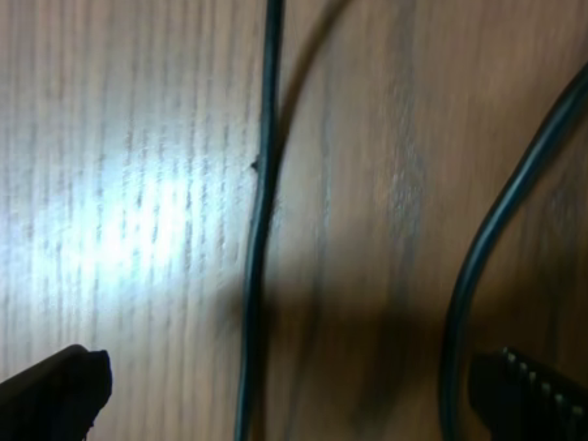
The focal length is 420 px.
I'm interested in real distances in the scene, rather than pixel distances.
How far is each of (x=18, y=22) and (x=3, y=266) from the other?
77 millimetres

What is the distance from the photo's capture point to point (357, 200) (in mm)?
120

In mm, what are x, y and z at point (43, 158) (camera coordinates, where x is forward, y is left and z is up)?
(132, 78, 19)

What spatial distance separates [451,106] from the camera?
0.114 meters

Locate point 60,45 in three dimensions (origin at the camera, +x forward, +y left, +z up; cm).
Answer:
(12.7, 7.1, 5.3)

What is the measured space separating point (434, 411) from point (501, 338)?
0.029 meters

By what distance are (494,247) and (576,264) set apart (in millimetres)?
22

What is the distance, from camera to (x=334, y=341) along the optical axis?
125 millimetres

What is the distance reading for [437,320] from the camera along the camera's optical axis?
0.393 ft

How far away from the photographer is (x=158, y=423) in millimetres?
136

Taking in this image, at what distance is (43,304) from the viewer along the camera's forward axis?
137 millimetres

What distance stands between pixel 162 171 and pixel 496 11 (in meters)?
0.102

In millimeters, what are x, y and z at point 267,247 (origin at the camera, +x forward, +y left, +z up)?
(125, 8, -8)

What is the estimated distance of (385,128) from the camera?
0.117m

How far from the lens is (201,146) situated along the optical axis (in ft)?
0.407

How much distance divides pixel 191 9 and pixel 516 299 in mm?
123

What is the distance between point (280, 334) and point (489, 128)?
8.2cm

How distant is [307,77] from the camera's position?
11.8 cm
